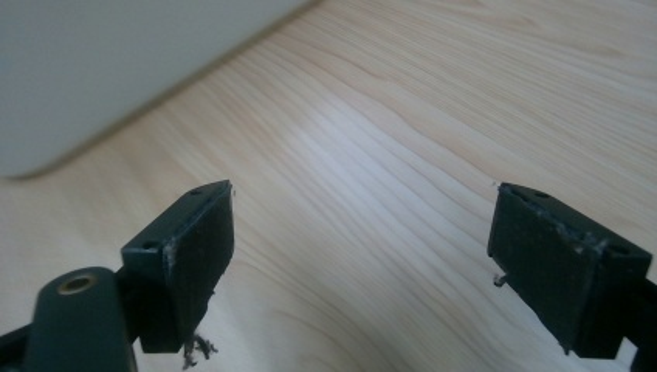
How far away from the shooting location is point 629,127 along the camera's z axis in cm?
16.1

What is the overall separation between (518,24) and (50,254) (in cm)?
29.4

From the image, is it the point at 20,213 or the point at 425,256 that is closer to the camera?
the point at 425,256

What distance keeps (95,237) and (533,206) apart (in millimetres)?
187

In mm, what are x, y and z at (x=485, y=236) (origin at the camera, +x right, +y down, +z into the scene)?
(67, 22, 143)

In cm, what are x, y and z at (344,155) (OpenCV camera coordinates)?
(0.9, -1.5, 17.4)

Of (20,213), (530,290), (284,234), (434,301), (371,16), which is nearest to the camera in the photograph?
(530,290)

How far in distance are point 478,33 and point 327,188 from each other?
0.471ft

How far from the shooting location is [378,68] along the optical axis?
205 millimetres

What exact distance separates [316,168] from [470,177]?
7.4 centimetres

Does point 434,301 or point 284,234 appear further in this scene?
point 284,234

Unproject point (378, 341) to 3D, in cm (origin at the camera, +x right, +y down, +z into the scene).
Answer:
(1.9, 5.9, 12.6)

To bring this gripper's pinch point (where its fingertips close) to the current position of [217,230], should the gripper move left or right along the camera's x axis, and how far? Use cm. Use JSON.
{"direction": "left", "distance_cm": 3.7}

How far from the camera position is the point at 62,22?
0.150 m

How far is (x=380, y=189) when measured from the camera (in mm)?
161

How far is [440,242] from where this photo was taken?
14.4 cm

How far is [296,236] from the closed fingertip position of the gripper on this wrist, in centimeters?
5.0

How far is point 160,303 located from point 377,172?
119 mm

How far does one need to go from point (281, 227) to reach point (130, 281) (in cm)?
9.4

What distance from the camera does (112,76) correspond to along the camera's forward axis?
17.9 centimetres

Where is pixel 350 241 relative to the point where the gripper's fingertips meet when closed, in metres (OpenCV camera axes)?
(0.001, 0.018, 0.037)

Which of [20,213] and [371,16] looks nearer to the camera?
[20,213]

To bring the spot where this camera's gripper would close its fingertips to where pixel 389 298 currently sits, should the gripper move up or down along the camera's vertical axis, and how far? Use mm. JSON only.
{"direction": "down", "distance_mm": 38}

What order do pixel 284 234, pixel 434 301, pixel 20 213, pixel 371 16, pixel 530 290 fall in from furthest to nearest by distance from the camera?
pixel 371 16
pixel 20 213
pixel 284 234
pixel 434 301
pixel 530 290

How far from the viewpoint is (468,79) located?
19.1 centimetres

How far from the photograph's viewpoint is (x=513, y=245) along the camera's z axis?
0.085 metres

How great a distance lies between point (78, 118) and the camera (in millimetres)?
181
